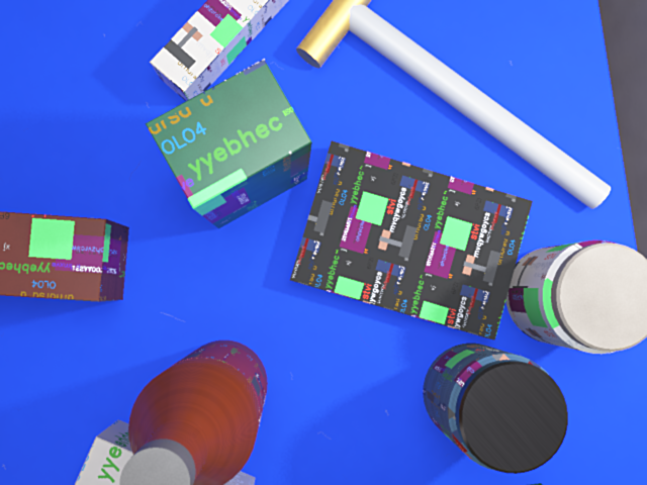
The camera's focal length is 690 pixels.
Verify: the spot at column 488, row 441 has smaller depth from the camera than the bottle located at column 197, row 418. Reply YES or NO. NO
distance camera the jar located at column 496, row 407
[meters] 0.483
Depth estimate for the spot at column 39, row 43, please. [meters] 0.608
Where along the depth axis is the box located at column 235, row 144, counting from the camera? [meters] 0.449
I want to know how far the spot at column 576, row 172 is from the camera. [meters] 0.597
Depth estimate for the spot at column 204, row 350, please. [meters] 0.505
